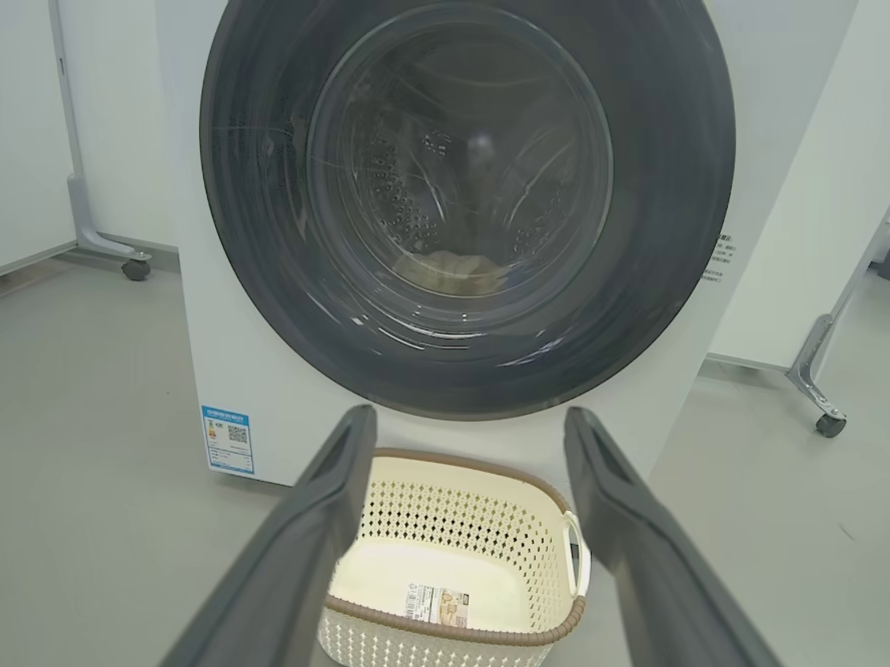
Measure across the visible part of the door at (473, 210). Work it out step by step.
Real size ≈ 46.4 cm
Edge pixels: (211, 210), (726, 210)
Size in pixels = 726 - 211 = 515 px
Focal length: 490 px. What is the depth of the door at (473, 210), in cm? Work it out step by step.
Distance = focal length × real size / size in pixels = 490 × 46.4 / 515 = 44.1 cm
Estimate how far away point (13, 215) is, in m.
1.048
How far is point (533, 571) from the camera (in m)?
0.609
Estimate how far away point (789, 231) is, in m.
1.079
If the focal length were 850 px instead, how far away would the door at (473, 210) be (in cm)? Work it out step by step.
Distance = focal length × real size / size in pixels = 850 × 46.4 / 515 = 76.6 cm
